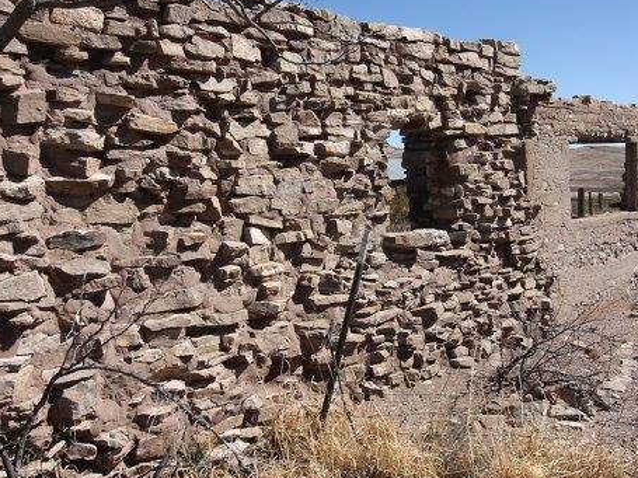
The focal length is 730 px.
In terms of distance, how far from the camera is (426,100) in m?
6.34

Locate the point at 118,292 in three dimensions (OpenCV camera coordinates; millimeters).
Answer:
(-1165, 302, 4294)

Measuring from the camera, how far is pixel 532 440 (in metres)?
4.57

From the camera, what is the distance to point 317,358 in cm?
542

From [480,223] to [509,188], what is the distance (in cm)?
54

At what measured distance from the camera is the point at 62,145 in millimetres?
3989

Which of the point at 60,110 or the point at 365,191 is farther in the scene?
the point at 365,191

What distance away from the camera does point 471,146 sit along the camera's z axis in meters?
6.93

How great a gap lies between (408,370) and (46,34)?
3950mm

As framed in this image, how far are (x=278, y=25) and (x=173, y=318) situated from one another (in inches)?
86.4

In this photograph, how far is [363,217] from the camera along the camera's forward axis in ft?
19.2

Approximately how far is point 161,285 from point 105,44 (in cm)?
147

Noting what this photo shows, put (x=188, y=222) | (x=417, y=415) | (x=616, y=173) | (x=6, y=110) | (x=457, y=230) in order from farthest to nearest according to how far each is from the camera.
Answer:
(x=616, y=173), (x=457, y=230), (x=417, y=415), (x=188, y=222), (x=6, y=110)

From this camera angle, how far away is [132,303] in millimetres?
4356

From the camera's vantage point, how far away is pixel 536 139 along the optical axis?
24.9ft

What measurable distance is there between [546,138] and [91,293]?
216 inches

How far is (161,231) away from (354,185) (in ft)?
5.90

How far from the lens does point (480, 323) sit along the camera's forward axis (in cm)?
702

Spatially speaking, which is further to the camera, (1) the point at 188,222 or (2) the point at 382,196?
(2) the point at 382,196

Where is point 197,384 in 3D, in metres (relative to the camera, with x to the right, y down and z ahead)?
(-0.76, 0.91, 4.68)

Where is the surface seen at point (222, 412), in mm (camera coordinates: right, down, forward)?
(-622, 1117, 4813)

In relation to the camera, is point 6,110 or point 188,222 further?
point 188,222

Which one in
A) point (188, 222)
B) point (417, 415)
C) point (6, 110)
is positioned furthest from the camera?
point (417, 415)
